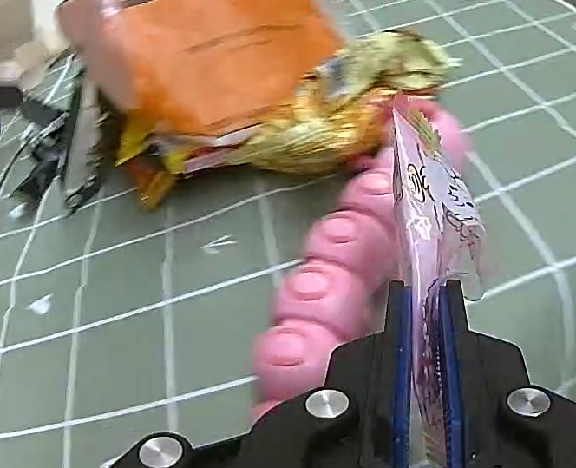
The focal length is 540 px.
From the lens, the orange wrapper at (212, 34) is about 0.240 m away.
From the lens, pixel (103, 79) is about 0.236 m away.
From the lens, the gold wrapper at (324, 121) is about 0.214 m away.
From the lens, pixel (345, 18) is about 0.395 m away.
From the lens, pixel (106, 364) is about 0.213 m away.
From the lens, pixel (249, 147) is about 0.224 m away.
